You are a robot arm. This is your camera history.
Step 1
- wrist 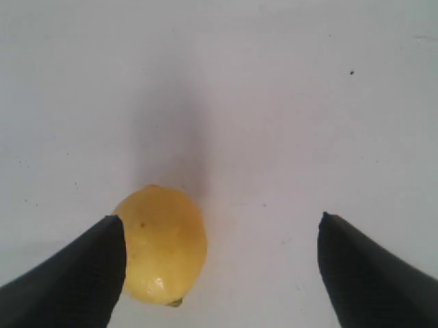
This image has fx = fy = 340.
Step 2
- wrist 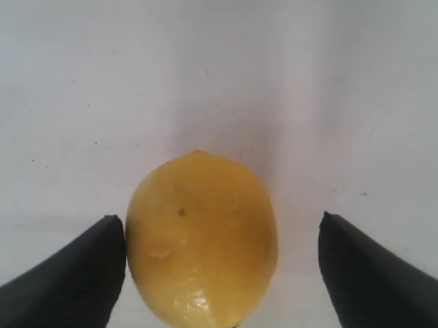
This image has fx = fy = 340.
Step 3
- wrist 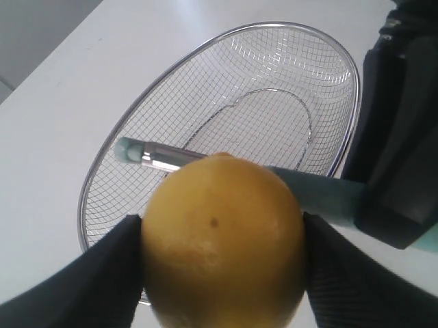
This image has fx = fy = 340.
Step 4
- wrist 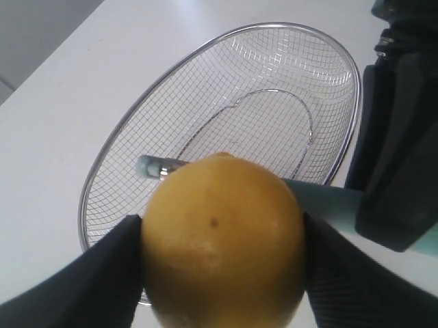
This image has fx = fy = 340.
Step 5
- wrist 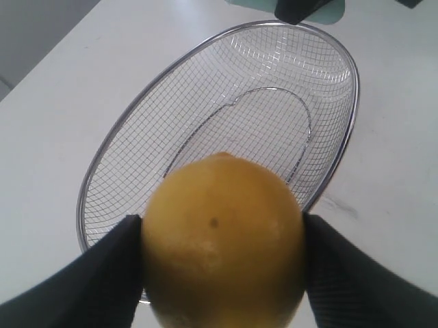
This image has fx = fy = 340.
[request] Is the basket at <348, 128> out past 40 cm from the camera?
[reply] nope
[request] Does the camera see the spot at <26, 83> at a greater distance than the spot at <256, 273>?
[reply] yep
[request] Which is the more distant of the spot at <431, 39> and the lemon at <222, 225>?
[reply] spot at <431, 39>
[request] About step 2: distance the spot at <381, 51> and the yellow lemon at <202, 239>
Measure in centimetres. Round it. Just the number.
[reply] 12
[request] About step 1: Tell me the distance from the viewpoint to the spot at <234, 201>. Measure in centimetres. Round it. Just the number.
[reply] 22
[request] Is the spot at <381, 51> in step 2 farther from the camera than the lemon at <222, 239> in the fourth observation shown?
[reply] yep
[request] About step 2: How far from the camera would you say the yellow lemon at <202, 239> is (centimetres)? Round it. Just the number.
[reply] 10
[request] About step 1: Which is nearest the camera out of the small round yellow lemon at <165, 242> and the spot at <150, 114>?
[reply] small round yellow lemon at <165, 242>
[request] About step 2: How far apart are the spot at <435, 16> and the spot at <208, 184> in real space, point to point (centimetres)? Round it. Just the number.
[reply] 13
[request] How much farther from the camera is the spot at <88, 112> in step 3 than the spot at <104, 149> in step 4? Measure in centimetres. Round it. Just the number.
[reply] 14
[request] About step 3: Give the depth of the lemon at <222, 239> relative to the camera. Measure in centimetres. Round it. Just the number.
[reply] 9
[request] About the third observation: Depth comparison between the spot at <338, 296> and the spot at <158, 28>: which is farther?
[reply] spot at <158, 28>
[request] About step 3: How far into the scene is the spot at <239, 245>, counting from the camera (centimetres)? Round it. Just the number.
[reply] 9
